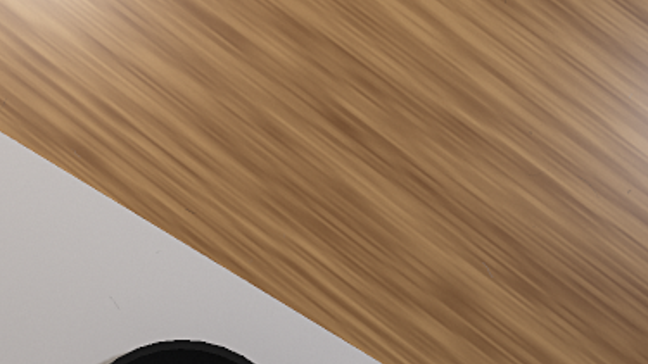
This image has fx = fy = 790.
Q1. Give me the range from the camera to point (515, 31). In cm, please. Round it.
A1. Approx. 28 centimeters.

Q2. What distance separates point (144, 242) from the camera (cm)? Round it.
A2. Approx. 29 centimeters.

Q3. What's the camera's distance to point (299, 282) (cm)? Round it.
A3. Approx. 28 centimeters.

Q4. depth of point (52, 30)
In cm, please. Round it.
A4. Approx. 30 centimeters.

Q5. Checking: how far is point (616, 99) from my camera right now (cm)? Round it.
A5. Approx. 27 centimeters.

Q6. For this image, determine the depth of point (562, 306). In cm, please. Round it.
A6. Approx. 27 centimeters.

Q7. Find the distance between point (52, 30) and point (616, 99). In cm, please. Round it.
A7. Approx. 20 centimeters.

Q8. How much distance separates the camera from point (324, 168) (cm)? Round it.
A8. Approx. 28 centimeters.

